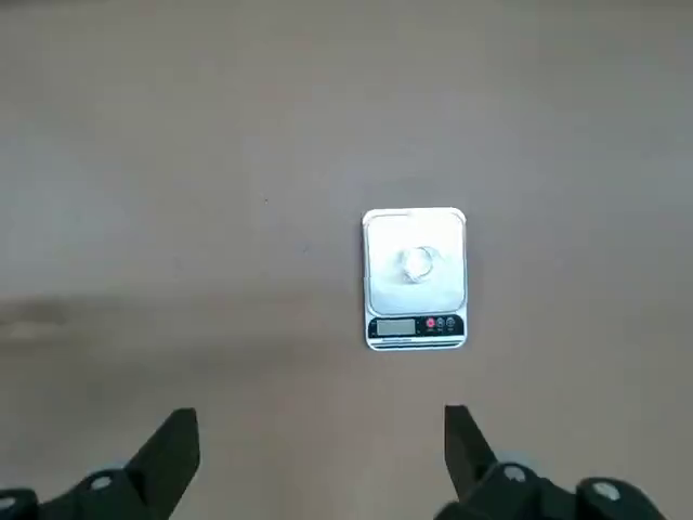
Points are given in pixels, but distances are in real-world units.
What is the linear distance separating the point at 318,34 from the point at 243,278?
1.209 ft

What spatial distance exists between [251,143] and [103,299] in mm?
315

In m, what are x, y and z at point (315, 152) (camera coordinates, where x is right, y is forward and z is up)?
(-0.047, 0.606, 0.159)

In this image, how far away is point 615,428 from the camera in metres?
0.64

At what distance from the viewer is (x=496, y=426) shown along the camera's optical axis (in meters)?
0.64

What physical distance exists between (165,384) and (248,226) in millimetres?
265

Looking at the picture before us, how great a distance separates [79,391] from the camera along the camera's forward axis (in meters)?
0.62

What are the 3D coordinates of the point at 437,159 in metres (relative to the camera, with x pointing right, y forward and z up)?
(0.132, 0.612, 0.149)

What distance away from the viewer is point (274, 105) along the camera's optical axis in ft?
1.97

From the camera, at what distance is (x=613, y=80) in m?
0.61

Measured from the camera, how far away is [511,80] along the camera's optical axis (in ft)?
2.00

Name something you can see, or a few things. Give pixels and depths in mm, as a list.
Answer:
- white electronic scale [415, 277]: 589 mm

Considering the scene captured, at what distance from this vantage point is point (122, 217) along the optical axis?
23.75 inches

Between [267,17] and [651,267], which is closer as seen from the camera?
[267,17]

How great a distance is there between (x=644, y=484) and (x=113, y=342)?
0.84m

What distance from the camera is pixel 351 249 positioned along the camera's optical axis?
61.6cm
